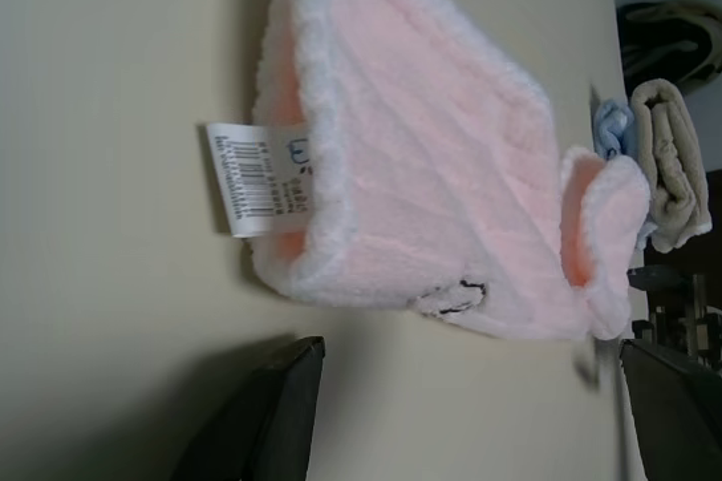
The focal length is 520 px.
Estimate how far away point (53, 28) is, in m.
0.087
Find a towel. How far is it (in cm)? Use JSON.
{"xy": [668, 144], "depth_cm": 52.3}
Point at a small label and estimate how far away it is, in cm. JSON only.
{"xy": [264, 169], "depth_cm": 11.6}
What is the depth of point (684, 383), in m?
0.091
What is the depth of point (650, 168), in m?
0.522
